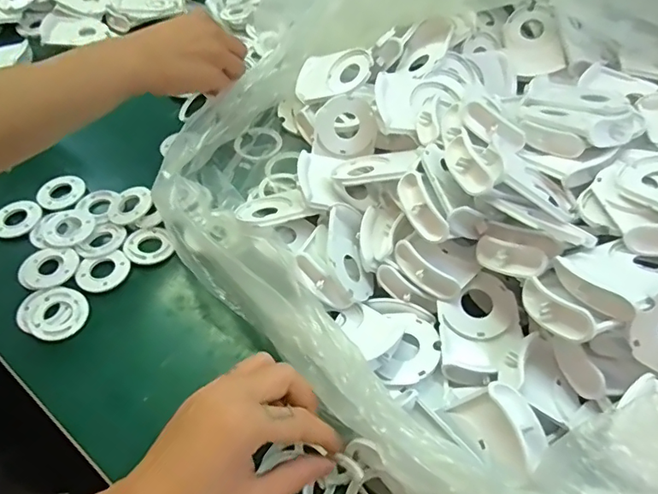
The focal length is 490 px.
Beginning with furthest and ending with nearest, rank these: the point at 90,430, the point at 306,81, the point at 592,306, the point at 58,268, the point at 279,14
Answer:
1. the point at 279,14
2. the point at 306,81
3. the point at 58,268
4. the point at 90,430
5. the point at 592,306

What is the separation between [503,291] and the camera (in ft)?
1.215

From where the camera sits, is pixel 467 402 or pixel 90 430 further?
pixel 90 430

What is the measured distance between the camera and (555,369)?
0.322 metres

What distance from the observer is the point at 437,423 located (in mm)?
303

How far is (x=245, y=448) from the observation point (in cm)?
25.8

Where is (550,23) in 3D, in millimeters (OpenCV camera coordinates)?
(232, -233, 513)

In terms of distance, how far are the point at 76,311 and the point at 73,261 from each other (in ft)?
0.170

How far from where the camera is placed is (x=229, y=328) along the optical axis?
1.304 feet

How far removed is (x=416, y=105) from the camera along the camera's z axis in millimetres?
437

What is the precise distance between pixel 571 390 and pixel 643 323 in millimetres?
67

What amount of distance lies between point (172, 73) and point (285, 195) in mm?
146

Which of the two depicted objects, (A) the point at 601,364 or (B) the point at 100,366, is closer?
(A) the point at 601,364

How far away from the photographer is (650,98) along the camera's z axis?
1.432ft

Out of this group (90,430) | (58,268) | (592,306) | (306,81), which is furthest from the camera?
(306,81)

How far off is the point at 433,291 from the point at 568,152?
148mm

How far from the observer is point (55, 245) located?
1.436ft

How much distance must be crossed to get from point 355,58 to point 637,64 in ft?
0.901

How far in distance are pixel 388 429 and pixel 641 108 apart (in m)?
0.372

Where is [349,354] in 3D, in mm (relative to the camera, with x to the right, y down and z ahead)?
(13, 68, 310)

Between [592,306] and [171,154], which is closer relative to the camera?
[592,306]

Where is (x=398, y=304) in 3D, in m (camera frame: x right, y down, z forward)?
(0.054, 0.045, 0.381)

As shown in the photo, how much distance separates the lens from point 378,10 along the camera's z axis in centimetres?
53.7
